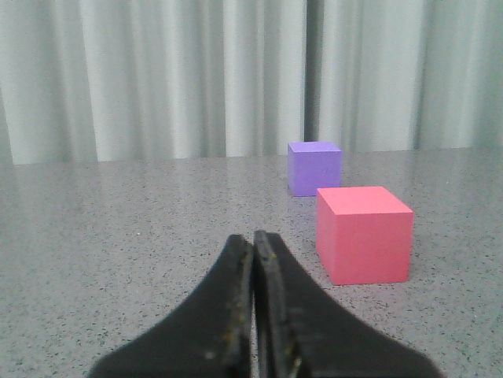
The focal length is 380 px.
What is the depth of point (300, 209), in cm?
46.3
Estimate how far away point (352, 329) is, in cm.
6.5
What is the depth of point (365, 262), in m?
0.30
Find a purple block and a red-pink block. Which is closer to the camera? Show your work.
Purple block: pixel (313, 168), depth ≈ 49.7 cm
Red-pink block: pixel (364, 234), depth ≈ 29.7 cm
Compare the depths: 29.7 < 49.7
Answer: red-pink block
